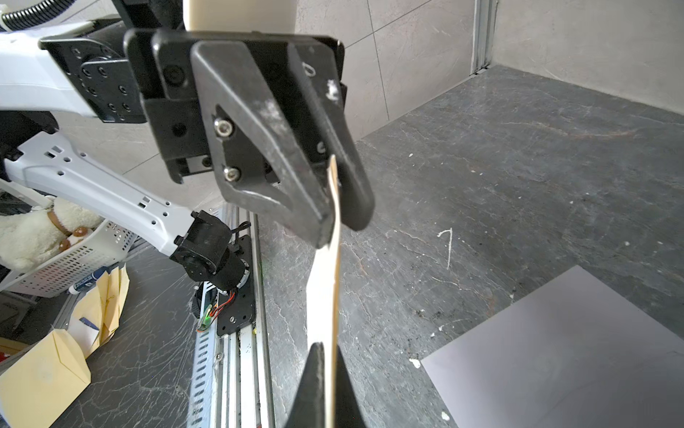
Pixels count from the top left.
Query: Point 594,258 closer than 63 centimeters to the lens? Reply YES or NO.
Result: YES
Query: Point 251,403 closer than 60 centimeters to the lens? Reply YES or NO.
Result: YES
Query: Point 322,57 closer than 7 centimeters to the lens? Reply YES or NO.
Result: NO
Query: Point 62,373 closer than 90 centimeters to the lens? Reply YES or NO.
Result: YES
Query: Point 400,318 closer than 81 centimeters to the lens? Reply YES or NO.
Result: YES
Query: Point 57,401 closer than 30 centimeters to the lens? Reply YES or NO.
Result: NO
